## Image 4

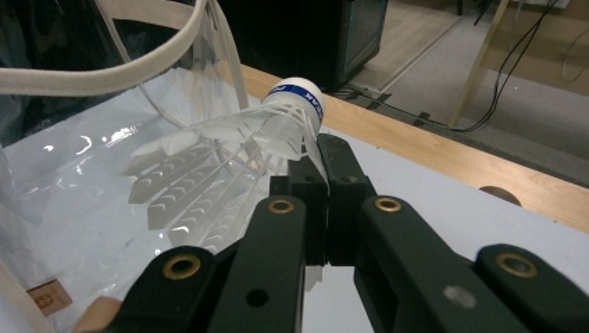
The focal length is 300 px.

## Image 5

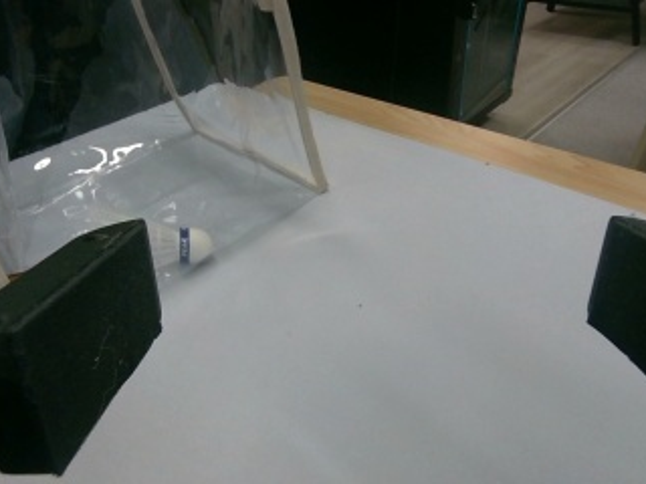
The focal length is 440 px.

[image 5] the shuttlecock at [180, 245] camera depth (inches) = 12.2
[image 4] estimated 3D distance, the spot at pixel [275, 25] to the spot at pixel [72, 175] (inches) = 47.6
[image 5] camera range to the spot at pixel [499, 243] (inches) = 12.3
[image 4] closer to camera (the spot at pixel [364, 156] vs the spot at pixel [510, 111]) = spot at pixel [364, 156]
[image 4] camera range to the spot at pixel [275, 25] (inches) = 53.8
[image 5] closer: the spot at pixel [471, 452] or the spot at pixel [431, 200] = spot at pixel [471, 452]
